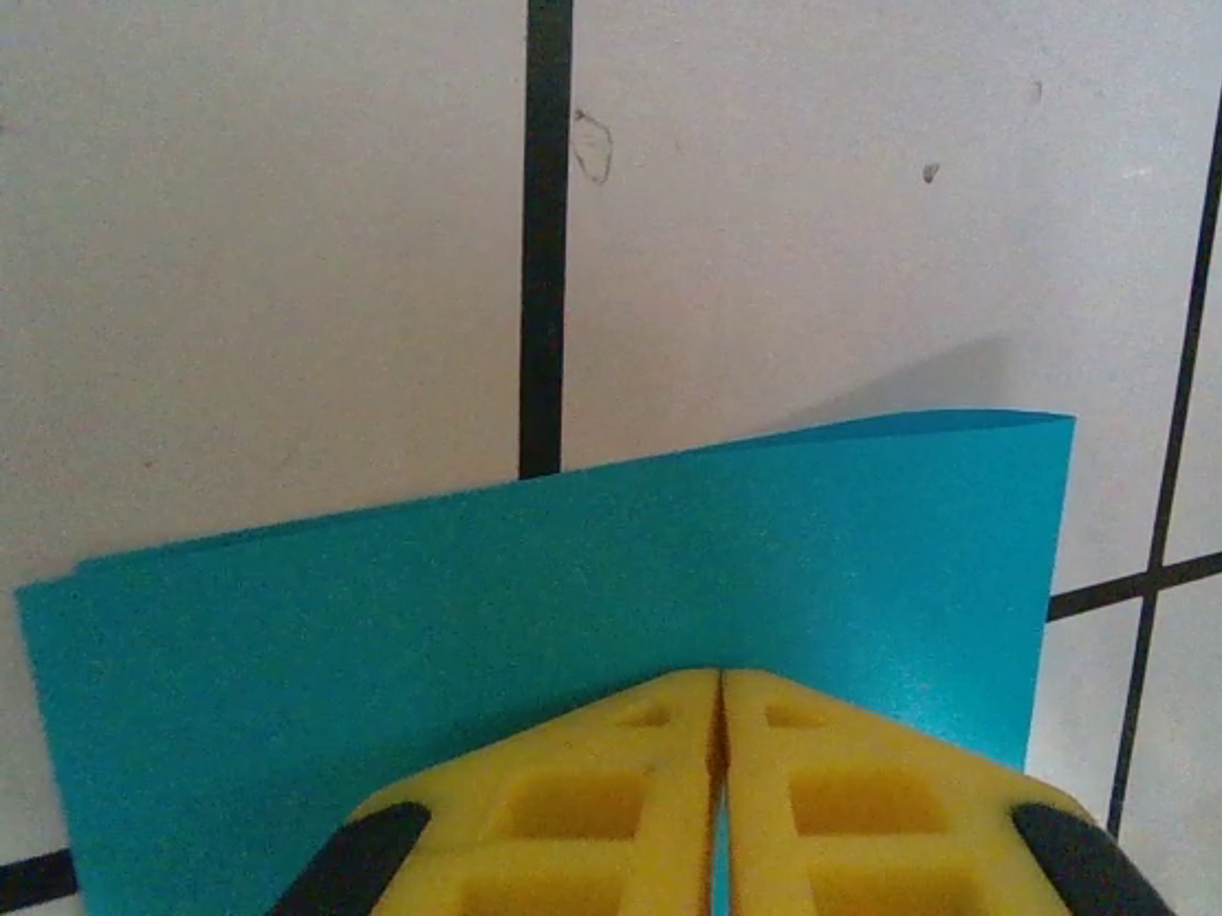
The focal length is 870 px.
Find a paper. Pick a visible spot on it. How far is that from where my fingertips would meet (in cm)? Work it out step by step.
Where the fingertips would meet: pixel (713, 710), depth: about 9.4 cm
Paper: pixel (243, 683), depth: about 6.6 cm
Forward = object depth - fingertip depth = 6.6 - 9.4 = -2.8 cm
Right of the fingertips: about -3.6 cm
Down from the fingertips: about -1.2 cm
Straight-line distance = sqrt(forward^2 + right^2 + down^2) = sqrt((-2.8)^2 + (-3.6)^2 + (-1.2)^2) = 4.7 cm
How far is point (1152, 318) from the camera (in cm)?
12.1
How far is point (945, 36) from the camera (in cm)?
9.3
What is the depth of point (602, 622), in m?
0.08
